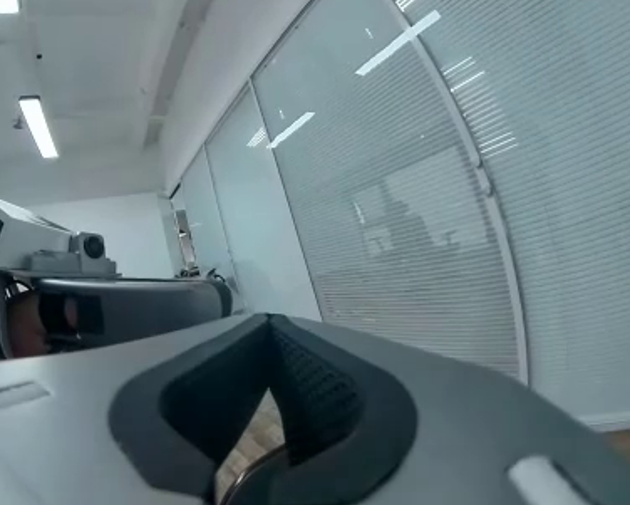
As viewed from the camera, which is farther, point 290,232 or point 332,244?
point 290,232

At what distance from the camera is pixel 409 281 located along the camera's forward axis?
1222mm

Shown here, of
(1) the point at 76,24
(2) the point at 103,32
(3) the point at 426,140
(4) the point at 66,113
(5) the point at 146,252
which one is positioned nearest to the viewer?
(3) the point at 426,140

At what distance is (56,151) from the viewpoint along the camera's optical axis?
1909 mm

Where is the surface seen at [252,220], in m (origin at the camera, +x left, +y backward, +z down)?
(0.539, -2.124, -0.265)

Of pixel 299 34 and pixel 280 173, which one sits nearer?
pixel 299 34

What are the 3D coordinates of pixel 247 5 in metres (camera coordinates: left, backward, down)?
(0.487, -1.346, -1.911)

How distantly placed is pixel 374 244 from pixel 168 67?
3088mm

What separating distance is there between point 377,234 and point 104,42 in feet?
10.463

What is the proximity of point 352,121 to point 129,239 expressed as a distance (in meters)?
3.929

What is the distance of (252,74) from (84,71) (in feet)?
7.287

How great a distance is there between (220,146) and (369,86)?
5.708 ft

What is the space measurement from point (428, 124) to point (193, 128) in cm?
262.3

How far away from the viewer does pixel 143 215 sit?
141.22 inches

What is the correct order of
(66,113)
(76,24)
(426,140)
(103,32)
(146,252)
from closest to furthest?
(426,140) → (76,24) → (103,32) → (66,113) → (146,252)

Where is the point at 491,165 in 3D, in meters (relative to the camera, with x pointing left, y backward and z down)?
(-0.666, -0.821, -0.288)

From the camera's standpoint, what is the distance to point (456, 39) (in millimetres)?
714

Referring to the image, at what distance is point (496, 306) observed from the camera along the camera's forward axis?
96.2cm

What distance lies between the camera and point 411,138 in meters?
1.008

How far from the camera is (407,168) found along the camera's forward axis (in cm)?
106.6

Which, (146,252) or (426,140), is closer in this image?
(426,140)

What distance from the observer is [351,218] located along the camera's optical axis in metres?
1.373

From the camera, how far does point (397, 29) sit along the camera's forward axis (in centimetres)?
83.9
